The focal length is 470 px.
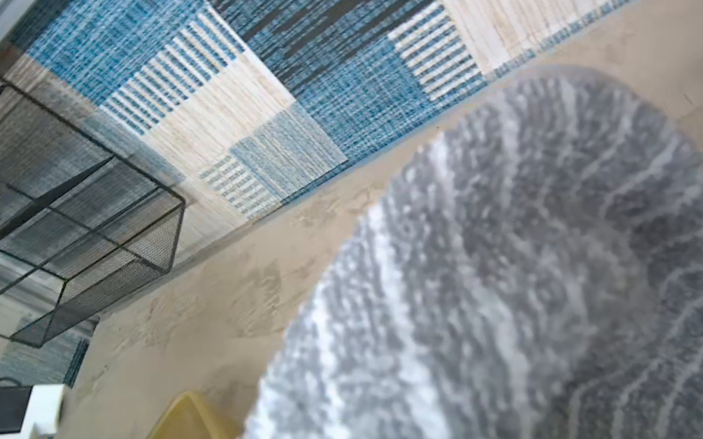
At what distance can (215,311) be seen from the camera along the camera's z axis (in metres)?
0.673

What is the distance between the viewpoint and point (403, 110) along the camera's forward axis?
2.018ft

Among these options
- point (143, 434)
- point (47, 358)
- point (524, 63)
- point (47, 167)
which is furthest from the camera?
point (47, 358)

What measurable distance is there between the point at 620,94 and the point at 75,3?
606 millimetres

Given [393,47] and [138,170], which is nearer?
[393,47]

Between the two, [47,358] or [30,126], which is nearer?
[30,126]

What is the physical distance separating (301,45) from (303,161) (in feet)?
0.550

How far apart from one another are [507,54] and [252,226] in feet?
1.409

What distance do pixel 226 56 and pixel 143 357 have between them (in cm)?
43.9

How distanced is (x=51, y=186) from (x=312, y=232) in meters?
0.409

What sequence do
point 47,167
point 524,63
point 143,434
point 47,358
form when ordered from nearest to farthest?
point 524,63
point 143,434
point 47,167
point 47,358

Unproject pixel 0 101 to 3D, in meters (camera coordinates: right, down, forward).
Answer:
(-0.444, -0.141, 0.607)

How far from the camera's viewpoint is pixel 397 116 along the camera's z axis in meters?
0.622

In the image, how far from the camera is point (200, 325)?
0.675 metres

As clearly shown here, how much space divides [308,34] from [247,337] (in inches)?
13.72

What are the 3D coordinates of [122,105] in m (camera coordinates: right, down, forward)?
(-0.300, -0.141, 0.625)

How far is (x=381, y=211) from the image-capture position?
2.75 inches

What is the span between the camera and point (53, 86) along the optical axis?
0.604 metres

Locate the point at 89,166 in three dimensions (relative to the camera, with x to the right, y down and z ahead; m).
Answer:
(-0.363, -0.070, 0.665)

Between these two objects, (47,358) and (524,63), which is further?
(47,358)

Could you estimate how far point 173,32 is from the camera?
0.552 m

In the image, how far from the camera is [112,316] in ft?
2.869

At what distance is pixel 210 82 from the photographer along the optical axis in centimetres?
59.8
